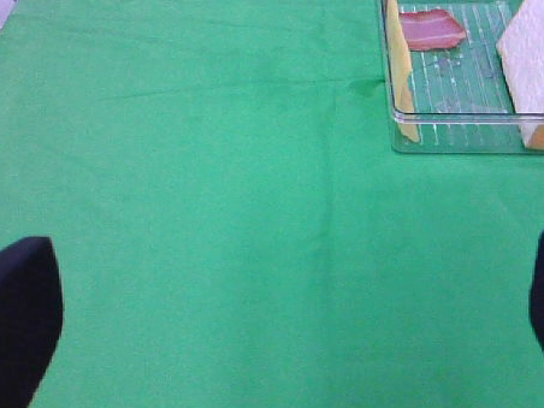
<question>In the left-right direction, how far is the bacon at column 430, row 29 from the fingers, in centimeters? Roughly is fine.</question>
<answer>12 right</answer>
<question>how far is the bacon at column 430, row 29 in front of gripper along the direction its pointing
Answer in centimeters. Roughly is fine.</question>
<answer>41</answer>
